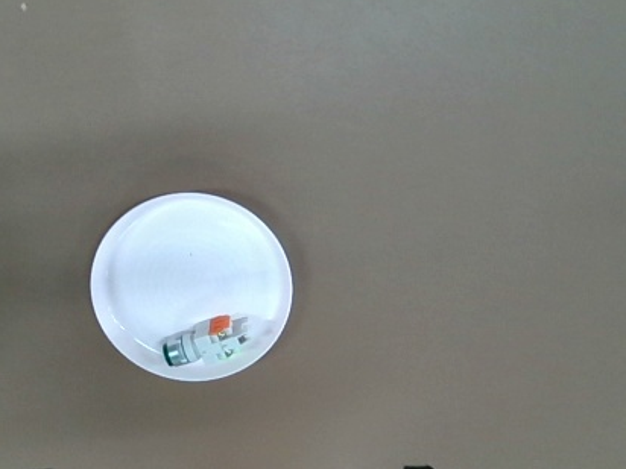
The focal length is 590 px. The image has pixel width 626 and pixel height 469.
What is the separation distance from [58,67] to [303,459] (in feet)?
1.473

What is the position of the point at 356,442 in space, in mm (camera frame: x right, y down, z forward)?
(45, 219, 611)

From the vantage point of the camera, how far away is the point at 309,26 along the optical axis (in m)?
0.503

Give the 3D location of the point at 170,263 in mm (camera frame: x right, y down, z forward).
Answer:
(-133, 27, 540)

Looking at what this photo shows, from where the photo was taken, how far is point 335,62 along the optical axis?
0.513 meters

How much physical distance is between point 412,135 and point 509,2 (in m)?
0.133

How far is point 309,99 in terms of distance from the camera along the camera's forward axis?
1.702 feet

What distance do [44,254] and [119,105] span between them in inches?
6.14

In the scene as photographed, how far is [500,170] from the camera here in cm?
55.1

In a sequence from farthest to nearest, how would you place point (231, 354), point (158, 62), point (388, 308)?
point (388, 308)
point (231, 354)
point (158, 62)

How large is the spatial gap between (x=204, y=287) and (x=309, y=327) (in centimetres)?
10.9

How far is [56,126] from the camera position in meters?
0.504

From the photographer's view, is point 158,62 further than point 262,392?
No

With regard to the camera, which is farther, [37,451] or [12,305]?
[37,451]

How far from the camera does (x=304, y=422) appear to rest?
600 mm

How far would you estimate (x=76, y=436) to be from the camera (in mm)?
581

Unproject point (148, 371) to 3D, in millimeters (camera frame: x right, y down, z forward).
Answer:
(-164, 136, 569)

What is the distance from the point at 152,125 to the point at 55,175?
0.100m

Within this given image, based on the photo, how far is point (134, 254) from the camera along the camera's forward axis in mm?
533

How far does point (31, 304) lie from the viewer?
541 mm

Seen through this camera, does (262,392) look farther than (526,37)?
Yes

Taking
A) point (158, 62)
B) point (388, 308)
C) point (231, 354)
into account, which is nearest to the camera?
point (158, 62)

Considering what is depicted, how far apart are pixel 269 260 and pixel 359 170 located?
0.115 meters
